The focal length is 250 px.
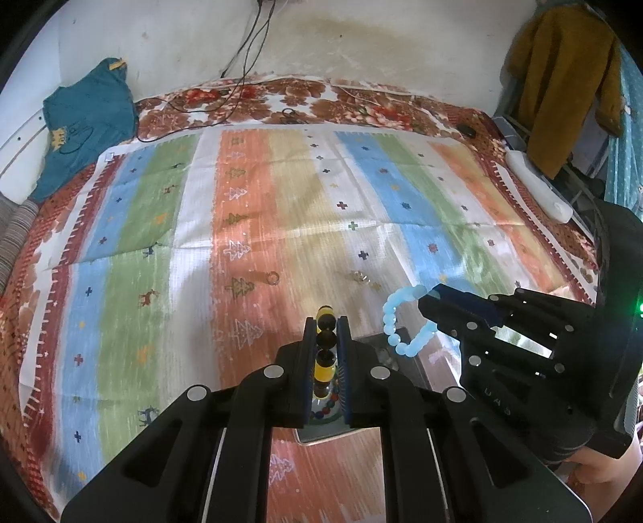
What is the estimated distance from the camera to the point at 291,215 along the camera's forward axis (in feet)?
1.34

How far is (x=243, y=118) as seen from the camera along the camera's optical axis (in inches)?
23.99

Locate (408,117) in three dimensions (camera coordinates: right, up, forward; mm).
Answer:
(310, 552, 769)

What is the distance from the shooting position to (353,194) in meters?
0.46

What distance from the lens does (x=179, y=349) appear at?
248 mm

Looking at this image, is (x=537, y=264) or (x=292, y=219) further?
(x=537, y=264)

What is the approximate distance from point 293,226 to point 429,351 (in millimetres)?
277

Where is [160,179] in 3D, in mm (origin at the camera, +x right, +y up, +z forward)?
(-352, 182, 415)

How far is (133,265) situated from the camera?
29.7cm

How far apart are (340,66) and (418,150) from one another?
48.5cm

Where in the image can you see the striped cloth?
(281, 201)

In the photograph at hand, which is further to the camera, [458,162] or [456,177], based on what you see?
[458,162]

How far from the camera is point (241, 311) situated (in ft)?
0.97

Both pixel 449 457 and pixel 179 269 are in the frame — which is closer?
pixel 449 457

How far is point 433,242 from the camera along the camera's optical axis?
425 mm

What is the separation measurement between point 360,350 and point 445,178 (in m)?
0.66

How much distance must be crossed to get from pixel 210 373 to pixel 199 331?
0.06 m

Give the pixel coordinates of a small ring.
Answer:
[273, 278]

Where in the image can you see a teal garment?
(89,121)

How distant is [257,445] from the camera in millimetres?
45
